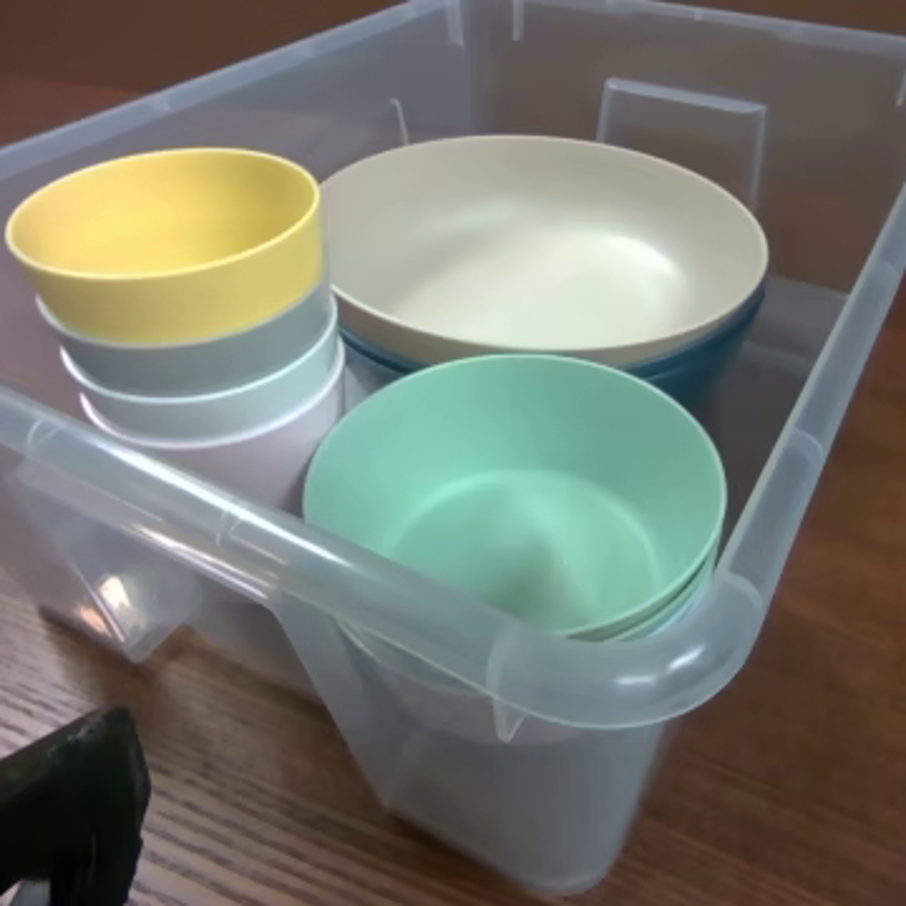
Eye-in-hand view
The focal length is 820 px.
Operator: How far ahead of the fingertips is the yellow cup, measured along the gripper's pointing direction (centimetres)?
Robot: 16.8
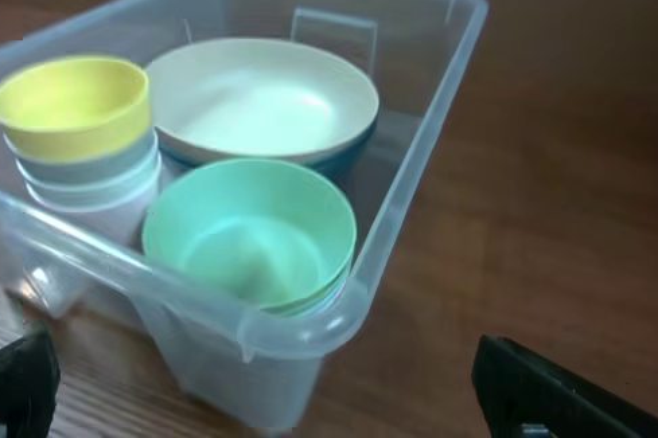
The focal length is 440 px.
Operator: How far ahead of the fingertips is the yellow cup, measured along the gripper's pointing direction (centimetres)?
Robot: 17.4
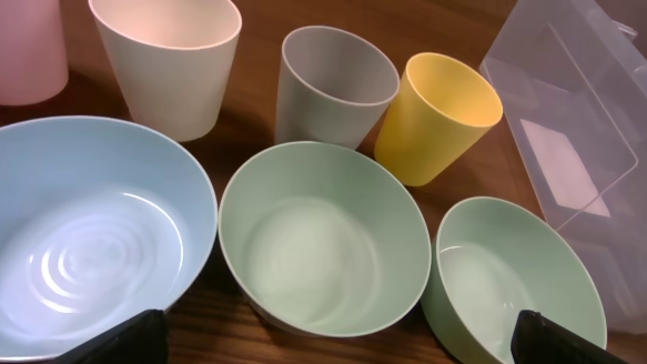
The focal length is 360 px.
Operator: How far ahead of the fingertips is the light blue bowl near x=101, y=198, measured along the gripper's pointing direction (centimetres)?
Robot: 11.4
